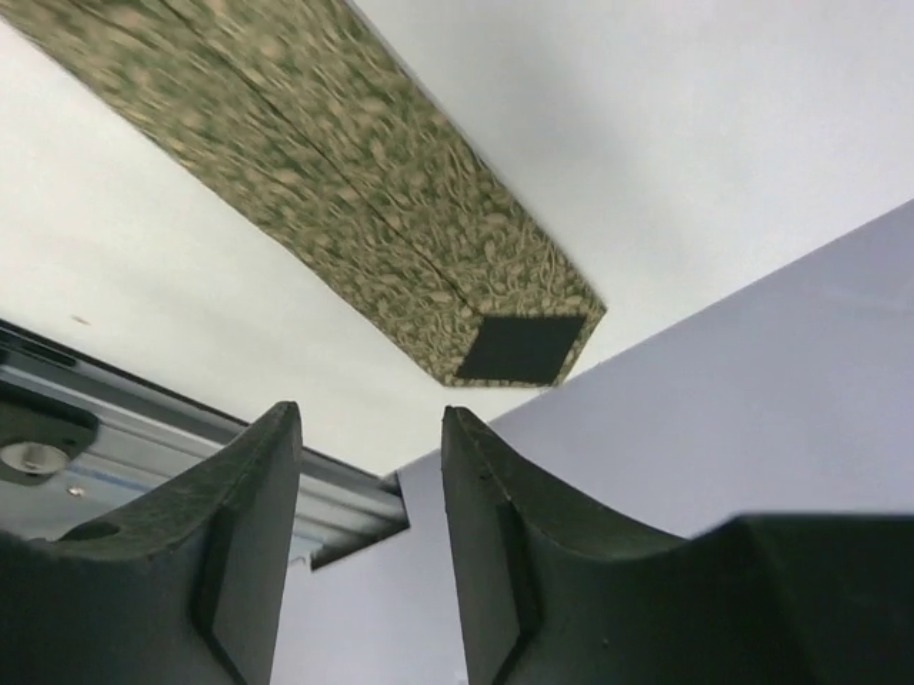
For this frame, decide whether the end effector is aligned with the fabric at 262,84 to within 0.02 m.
No.
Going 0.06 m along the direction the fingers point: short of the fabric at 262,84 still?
Yes.
